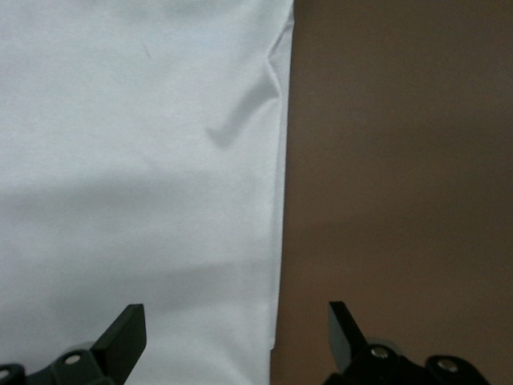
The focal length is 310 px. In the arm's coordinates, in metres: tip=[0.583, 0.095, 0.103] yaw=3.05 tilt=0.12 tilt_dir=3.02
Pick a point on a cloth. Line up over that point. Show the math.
Cloth: at (143, 108)
Going straight down, the gripper lands at: (230, 251)
Error right in the picture: about -0.065 m
Error up in the picture: about 0.117 m
Picture right, in the arm's axes = (cos(yaw), sin(yaw)) = (cos(3.05), sin(3.05)) = (-0.996, 0.091)
Picture up, in the arm's axes = (-sin(yaw), cos(yaw)) = (-0.091, -0.996)
Move = error right * picture right + error up * picture up = -0.065 * (-0.996, 0.091) + 0.117 * (-0.091, -0.996) = (0.054, -0.122) m
Goal = tip + move = (0.583, 0.095) + (0.054, -0.122) = (0.637, -0.027) m
Distance to move = sqrt(0.054^2 + (-0.122)^2) = 0.133 m
Lined up to begin with (within 0.02 m)? 0.133 >= 0.02, so no
